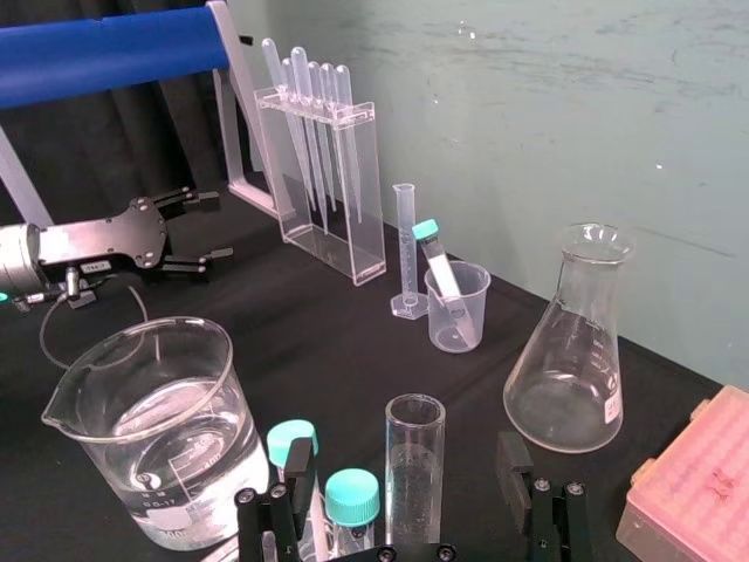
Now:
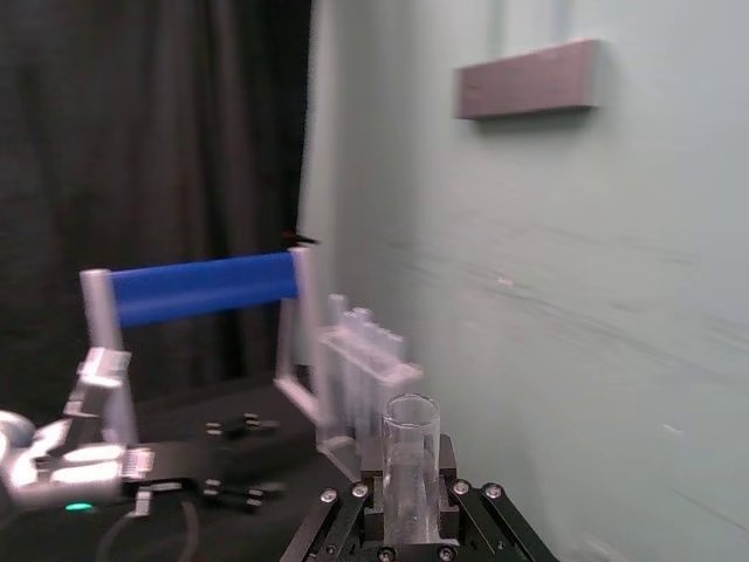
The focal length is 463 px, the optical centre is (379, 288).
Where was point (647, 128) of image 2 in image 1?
out of view
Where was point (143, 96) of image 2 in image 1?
out of view
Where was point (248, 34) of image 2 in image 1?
out of view
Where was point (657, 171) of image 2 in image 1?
out of view
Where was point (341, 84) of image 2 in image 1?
out of view
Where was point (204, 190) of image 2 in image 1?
out of view
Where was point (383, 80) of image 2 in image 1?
out of view
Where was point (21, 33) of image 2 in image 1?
out of view
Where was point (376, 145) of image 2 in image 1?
out of view
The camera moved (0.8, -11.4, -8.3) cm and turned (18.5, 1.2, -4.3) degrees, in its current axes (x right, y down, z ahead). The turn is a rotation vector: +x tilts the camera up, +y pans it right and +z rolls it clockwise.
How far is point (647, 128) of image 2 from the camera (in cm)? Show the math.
In image 1: out of view, so can't triangulate
Depth ≈ 57.4 cm
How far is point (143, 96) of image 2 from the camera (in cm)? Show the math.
In image 1: out of view, so can't triangulate
Depth ≈ 104.6 cm
